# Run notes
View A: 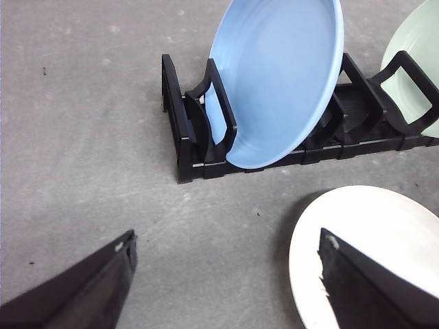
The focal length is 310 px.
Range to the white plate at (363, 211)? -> The z-distance from the camera to the white plate at (363, 211) is 13.9 inches.
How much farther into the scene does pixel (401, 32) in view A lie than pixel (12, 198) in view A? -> The depth gap between pixel (12, 198) in view A and the farther pixel (401, 32) in view A is 5.5 inches.
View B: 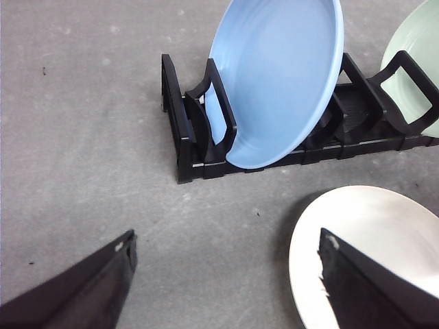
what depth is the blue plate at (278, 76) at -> The depth at the blue plate at (278, 76) is 12.7 inches.
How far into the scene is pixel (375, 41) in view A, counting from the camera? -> Pixel (375, 41) in view A lies at roughly 22.1 inches from the camera.
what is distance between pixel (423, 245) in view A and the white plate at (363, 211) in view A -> Pixel (423, 245) in view A and the white plate at (363, 211) in view A are 2.8 inches apart.
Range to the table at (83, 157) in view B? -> The depth at the table at (83, 157) in view B is 13.7 inches.
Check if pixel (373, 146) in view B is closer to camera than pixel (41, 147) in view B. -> Nope.
